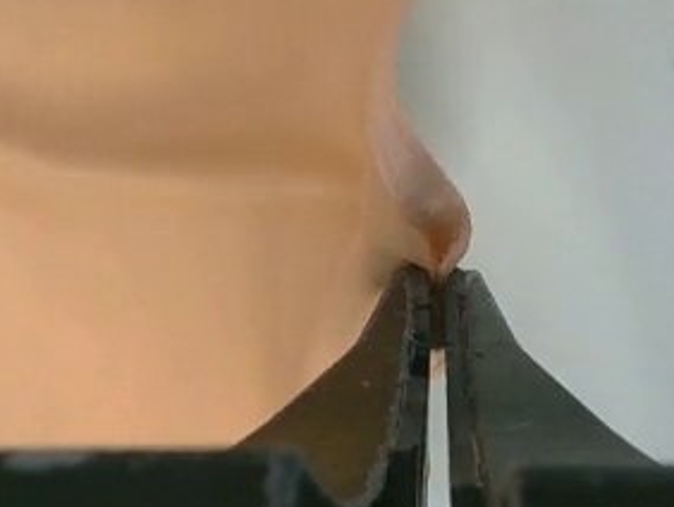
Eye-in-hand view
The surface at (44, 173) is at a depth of 10.9 in.
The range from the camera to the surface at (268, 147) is 10.1 in.
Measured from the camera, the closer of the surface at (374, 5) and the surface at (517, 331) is the surface at (374, 5).
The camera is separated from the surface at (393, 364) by 4.1 in.
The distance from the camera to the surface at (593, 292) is 10.4 in.
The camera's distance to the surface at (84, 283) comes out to 11.6 in.
